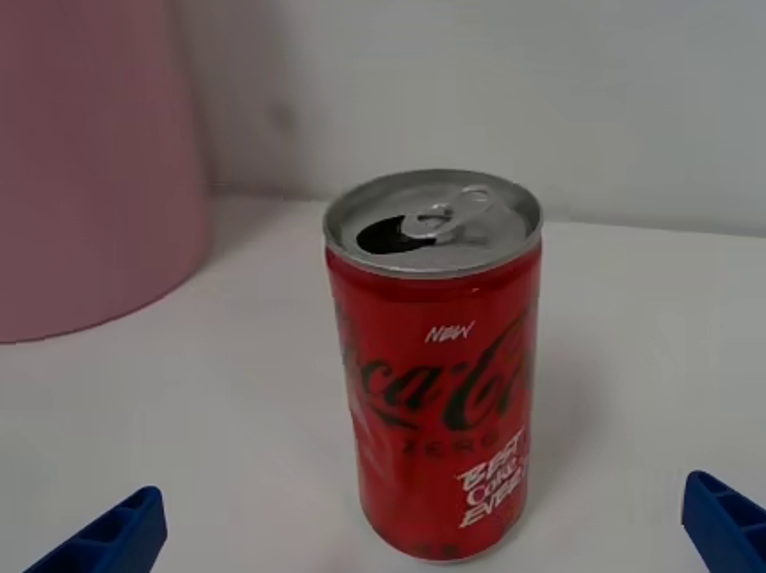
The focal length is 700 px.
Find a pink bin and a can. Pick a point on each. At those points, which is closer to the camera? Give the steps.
Pink bin: pixel (102, 184), depth ≈ 28.7 cm
Can: pixel (435, 303), depth ≈ 15.1 cm
Compare the depths: 15.1 < 28.7
Answer: can
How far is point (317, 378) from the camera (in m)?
0.274
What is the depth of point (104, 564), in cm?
11.5
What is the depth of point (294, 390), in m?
0.269
